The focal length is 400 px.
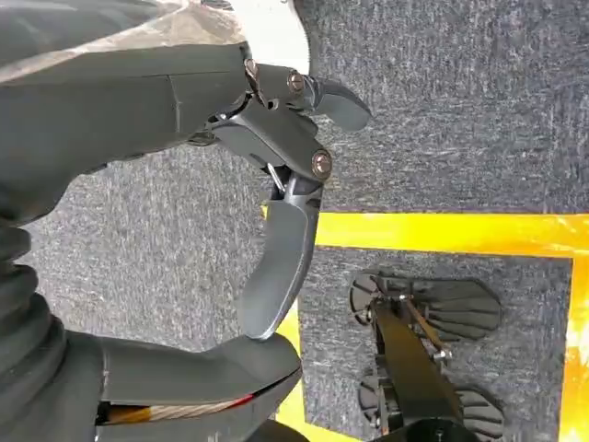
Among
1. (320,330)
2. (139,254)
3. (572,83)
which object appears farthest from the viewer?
(139,254)

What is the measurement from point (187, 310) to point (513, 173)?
73.7 centimetres

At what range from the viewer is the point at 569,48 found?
49.8 cm

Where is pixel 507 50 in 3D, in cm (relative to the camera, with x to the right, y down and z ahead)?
(29.3, -23.5, 53.3)

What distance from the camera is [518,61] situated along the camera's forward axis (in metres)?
0.53

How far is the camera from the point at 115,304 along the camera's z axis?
1.07 metres

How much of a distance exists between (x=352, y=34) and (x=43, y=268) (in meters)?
1.13

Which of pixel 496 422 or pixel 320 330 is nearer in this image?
pixel 496 422

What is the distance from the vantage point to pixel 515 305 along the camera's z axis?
0.57m

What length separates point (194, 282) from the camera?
0.91 meters

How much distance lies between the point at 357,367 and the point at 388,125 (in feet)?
1.43

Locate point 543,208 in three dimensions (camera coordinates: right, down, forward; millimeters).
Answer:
(346, -17, 537)

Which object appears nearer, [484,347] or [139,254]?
[484,347]

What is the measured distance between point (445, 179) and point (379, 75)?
7.70 inches

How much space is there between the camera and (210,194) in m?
0.85

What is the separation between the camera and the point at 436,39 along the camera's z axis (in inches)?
22.70

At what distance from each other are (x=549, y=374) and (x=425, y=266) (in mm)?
232

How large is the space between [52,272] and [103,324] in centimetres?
24.9

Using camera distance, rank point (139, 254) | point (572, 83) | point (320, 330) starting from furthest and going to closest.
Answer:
point (139, 254) > point (320, 330) > point (572, 83)

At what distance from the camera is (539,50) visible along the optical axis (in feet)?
1.69

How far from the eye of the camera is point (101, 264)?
3.511ft

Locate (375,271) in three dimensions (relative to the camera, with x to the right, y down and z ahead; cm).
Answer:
(13.8, 8.6, 67.2)

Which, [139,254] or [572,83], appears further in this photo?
[139,254]
